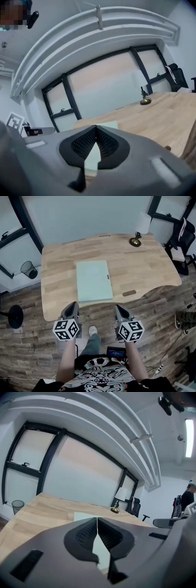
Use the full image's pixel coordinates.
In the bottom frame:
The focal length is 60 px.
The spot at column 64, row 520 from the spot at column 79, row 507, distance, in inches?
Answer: 10.7 in
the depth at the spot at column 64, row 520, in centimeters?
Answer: 29.7 cm
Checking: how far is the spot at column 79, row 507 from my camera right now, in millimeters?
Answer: 569 mm
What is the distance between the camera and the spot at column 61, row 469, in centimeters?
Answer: 82.1 cm
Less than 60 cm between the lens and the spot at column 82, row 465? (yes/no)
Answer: No
